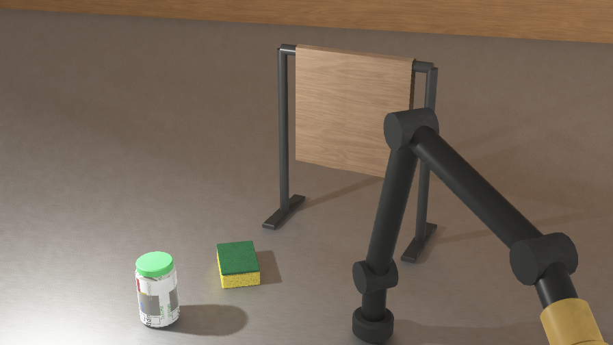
the surface at (457, 313) range from camera (feet): 4.4
sensor-to-jar at (157, 289) distance (feet): 4.1
sensor-to-surface at (37, 125) distance (feet): 7.2
distance the surface at (389, 80) to the surface at (22, 259) (feet): 2.7
